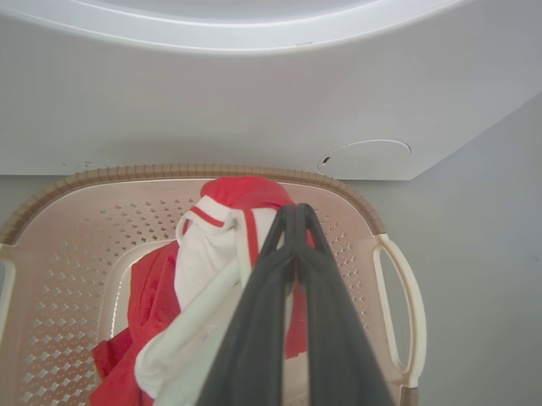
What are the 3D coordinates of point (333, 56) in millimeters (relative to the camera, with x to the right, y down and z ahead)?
(44, -104, 188)

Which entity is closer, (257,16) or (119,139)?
(257,16)

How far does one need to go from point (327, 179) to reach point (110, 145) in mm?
216

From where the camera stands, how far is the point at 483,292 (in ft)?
1.28

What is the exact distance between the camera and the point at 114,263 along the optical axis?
33.8 cm

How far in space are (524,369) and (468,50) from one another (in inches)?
17.85

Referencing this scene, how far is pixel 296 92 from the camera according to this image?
0.732ft

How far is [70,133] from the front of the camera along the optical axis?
27.0cm

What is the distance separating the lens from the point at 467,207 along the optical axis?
443 millimetres

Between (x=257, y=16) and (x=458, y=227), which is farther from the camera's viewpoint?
(x=458, y=227)

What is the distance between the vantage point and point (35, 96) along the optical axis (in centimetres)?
22.1

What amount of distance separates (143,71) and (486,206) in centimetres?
54.0

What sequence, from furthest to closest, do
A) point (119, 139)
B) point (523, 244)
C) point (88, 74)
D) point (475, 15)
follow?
1. point (523, 244)
2. point (119, 139)
3. point (88, 74)
4. point (475, 15)

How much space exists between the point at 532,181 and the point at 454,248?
24.9 centimetres

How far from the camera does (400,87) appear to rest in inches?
8.60

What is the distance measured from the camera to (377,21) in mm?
170

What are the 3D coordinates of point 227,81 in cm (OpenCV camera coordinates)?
(-3.3, -9.2, 21.1)

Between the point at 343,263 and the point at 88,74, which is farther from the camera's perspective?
the point at 343,263

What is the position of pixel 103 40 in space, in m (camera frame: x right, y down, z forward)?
(-0.108, -0.104, 0.182)

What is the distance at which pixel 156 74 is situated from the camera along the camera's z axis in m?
0.20

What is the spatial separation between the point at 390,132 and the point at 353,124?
50 millimetres

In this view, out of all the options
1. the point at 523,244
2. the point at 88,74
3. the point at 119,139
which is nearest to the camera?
the point at 88,74

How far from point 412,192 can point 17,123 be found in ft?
1.64
